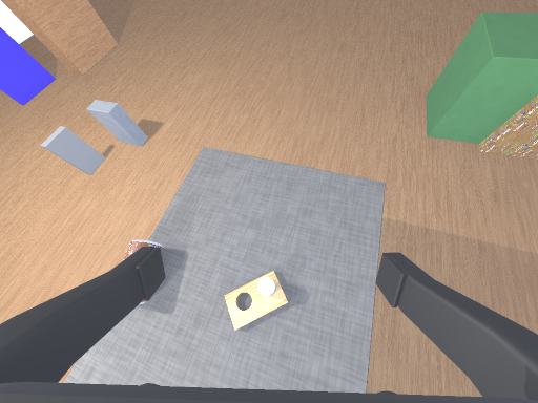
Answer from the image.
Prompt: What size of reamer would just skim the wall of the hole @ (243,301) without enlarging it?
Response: about 1.3 inches

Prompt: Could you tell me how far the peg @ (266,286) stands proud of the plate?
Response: about 1.4 inches

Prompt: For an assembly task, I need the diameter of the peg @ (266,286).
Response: about 1.3 inches

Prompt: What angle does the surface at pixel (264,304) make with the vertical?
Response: about 90°

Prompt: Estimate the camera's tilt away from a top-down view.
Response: about 27°

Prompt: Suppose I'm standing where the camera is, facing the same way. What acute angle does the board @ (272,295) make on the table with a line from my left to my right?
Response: about 25°

